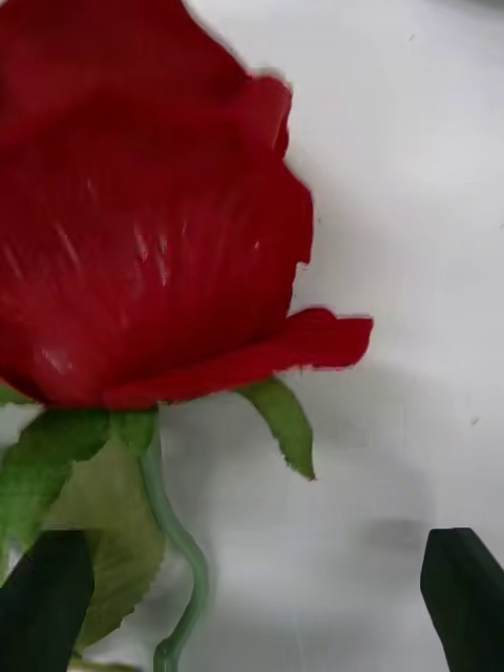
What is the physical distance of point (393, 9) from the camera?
99mm

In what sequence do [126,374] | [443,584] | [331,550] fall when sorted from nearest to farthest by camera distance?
[126,374], [443,584], [331,550]

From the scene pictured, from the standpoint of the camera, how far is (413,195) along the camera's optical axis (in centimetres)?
10.2

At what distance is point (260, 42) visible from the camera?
0.103m

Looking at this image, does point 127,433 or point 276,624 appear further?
point 276,624

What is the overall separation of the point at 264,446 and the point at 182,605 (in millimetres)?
52

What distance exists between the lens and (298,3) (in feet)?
0.334

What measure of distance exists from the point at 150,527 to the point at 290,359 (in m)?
0.067

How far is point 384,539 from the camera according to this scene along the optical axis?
0.355ft

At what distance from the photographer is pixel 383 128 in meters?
0.101

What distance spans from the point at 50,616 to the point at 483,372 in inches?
4.28

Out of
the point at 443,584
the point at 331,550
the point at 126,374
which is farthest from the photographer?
the point at 331,550

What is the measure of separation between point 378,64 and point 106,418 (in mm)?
103

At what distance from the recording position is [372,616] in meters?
0.110

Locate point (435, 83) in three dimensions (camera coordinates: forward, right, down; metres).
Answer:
(0.099, 0.046, -0.062)

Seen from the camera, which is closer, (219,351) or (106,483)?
(219,351)

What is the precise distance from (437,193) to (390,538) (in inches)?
3.51

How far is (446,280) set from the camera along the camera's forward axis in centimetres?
10.2

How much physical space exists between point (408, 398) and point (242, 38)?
10.1 centimetres

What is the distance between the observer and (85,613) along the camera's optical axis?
0.301 feet

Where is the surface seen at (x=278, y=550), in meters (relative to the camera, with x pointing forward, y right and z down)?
(0.112, 0.009, 0.058)

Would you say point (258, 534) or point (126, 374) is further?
point (258, 534)

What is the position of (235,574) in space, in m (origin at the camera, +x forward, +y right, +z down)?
(0.114, -0.003, 0.066)
